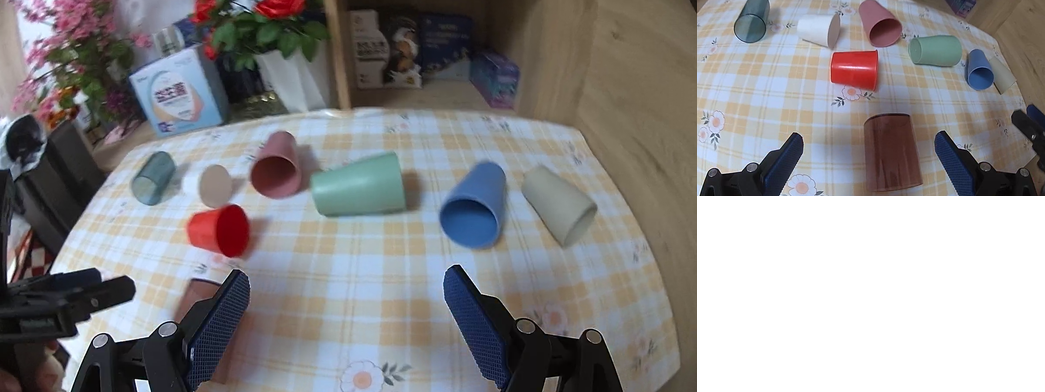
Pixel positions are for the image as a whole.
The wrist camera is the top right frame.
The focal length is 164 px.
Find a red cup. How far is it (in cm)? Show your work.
Position in the image: (855, 70)
Endpoints: (830, 70), (877, 70)
Size in pixels = 877 - 830 = 47 px
True size ≈ 6.7 cm
Distance from the camera = focal length * true size / size in pixels = 164 * 6.7 / 47 = 23.4 cm
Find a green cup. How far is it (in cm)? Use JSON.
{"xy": [935, 49], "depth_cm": 29.5}
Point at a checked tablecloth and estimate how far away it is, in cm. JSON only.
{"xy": [736, 95], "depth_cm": 20.1}
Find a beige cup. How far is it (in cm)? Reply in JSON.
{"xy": [1001, 75], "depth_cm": 35.2}
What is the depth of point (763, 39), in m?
0.269
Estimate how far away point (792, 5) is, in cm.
34.0
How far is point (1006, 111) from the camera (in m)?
0.348
